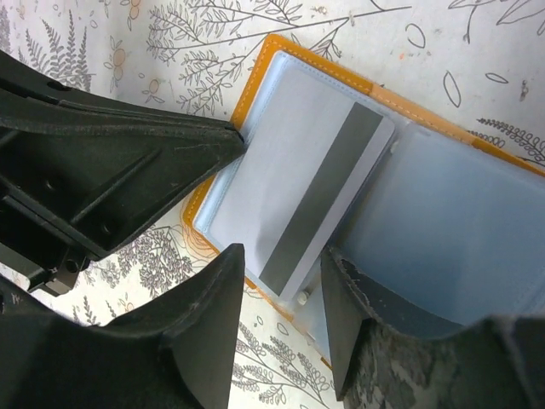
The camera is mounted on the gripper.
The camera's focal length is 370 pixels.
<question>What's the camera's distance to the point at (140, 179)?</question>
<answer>6.5 inches</answer>
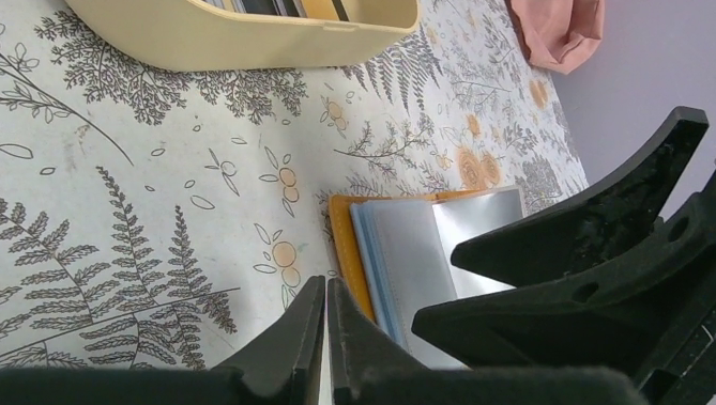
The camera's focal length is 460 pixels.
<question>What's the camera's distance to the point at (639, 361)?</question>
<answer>5.9 inches</answer>
